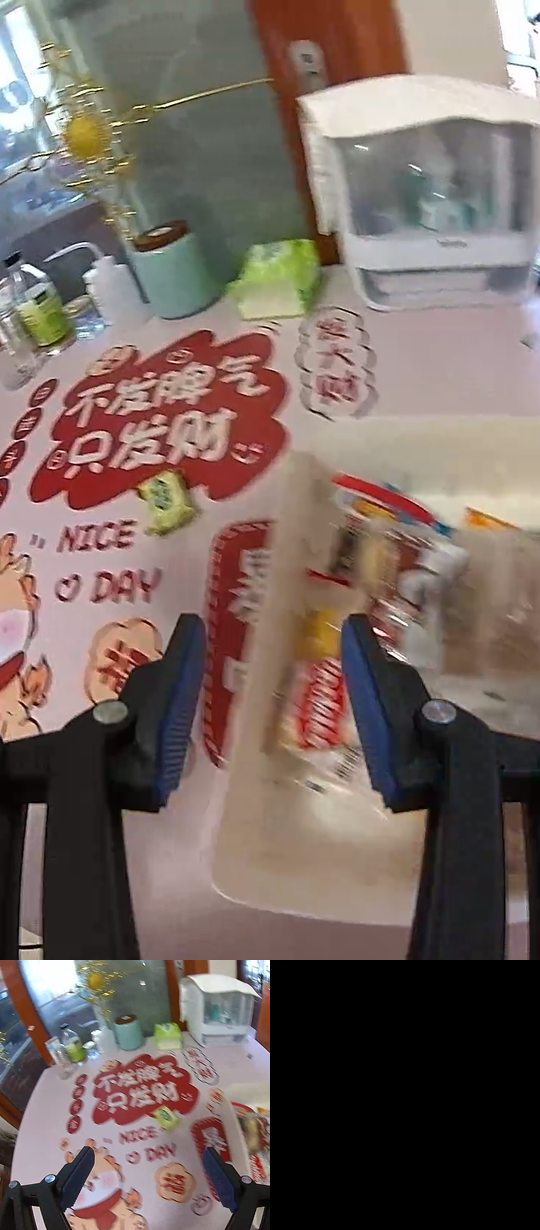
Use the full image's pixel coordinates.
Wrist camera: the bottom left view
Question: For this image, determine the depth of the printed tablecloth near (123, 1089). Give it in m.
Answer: 0.465

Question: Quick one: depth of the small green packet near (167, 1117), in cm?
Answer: 36.5

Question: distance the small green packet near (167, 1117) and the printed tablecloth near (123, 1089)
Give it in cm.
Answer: 18.1

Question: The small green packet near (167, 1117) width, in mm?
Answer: 45

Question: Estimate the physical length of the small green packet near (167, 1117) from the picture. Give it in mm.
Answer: 64

